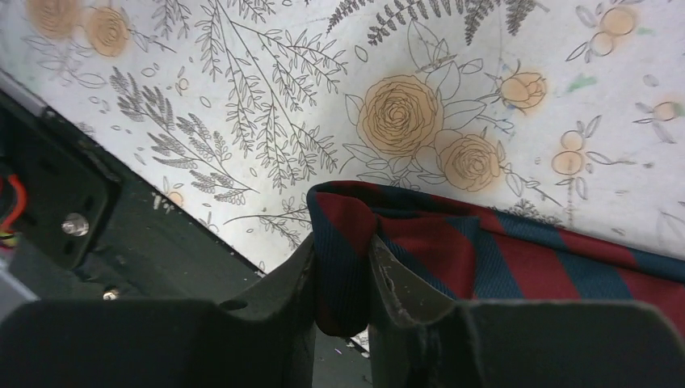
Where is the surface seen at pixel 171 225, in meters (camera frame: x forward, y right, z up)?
(0.209, -0.105, -0.017)

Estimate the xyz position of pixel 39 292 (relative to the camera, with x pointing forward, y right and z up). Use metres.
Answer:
(0.238, -0.211, -0.065)

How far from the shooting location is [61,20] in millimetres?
204

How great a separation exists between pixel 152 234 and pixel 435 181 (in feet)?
0.561

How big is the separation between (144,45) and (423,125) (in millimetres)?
162

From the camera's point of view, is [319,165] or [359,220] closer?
[359,220]

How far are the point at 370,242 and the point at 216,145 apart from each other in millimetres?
114

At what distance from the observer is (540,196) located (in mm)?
163

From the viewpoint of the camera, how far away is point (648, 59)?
14.5cm

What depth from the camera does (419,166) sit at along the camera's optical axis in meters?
0.173

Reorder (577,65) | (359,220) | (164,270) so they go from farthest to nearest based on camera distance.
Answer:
1. (164,270)
2. (577,65)
3. (359,220)

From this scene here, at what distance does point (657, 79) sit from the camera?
146 millimetres

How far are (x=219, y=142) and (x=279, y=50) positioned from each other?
60mm

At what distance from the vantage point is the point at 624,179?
0.506 feet

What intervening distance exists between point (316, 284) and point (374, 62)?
0.114 metres

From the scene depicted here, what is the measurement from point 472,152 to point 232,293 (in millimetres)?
156

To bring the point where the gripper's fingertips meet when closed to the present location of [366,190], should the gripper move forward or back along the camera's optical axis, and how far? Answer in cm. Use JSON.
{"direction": "forward", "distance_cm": 2.1}

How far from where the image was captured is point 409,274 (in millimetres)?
96

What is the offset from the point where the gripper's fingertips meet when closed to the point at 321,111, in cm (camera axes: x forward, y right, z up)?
(3.0, -1.1, 6.3)

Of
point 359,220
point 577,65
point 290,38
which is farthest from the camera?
point 290,38

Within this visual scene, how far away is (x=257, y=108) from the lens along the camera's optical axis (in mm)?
186

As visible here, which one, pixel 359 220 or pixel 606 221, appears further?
pixel 606 221

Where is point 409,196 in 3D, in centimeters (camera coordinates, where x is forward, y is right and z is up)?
(17.2, 3.1, 0.1)

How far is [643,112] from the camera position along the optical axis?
149 millimetres

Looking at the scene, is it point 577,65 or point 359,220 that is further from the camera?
point 577,65

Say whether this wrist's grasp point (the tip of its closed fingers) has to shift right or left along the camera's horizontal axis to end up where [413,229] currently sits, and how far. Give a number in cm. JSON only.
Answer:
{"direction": "right", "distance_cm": 2.9}

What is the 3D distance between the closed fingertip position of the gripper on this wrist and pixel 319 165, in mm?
51
